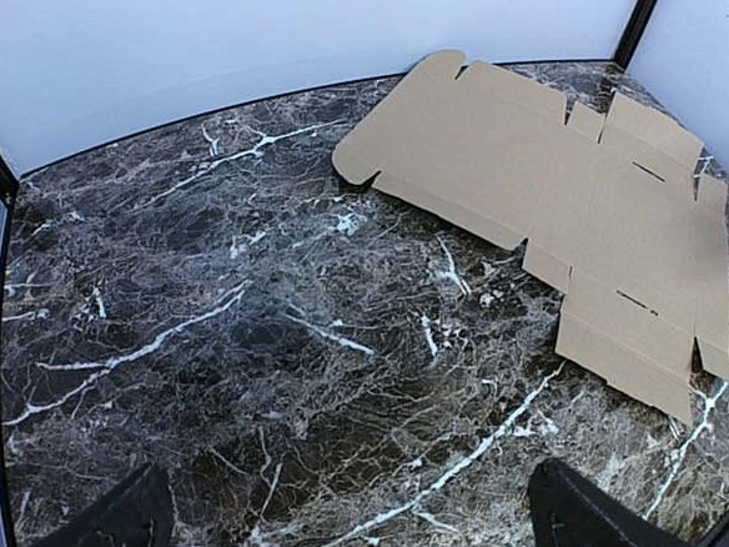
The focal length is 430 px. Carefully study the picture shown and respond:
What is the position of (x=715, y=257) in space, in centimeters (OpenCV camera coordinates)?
(49.2, -1.9, 45.9)

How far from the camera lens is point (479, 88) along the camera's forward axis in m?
0.59

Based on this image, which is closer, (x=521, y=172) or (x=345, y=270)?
(x=345, y=270)

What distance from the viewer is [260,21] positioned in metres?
0.47

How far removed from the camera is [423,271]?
0.41 meters

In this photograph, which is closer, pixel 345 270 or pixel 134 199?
pixel 345 270

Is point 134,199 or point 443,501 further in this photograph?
point 134,199

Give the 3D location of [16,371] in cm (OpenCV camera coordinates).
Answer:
(-34.2, 10.0, 31.8)

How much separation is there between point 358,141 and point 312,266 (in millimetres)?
181

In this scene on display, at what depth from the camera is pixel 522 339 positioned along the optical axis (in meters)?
0.38

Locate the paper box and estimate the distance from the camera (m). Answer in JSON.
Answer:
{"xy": [582, 202], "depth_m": 0.484}

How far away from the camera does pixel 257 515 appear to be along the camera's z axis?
0.935 ft

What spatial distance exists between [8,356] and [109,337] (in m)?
0.13

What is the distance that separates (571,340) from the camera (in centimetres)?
37.7

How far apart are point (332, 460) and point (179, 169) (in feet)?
1.21

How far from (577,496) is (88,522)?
0.323 feet

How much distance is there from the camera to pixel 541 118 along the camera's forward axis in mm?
570

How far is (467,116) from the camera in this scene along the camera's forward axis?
1.814 ft
